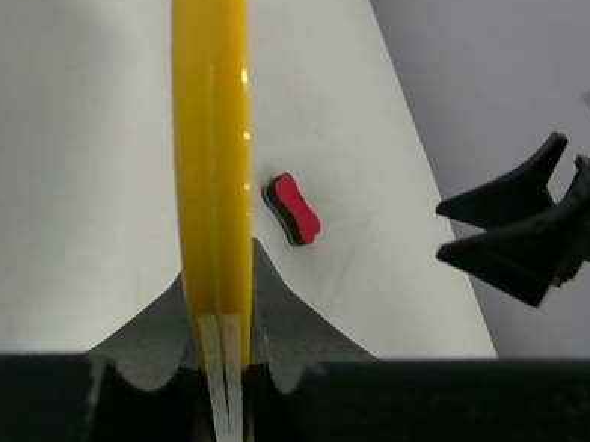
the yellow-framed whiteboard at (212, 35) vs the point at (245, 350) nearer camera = yellow-framed whiteboard at (212, 35)
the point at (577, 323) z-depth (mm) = 922
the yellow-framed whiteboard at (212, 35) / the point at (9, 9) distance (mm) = 430
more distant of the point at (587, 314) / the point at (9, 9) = point at (587, 314)
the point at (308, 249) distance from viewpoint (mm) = 632
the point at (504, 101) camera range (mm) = 926
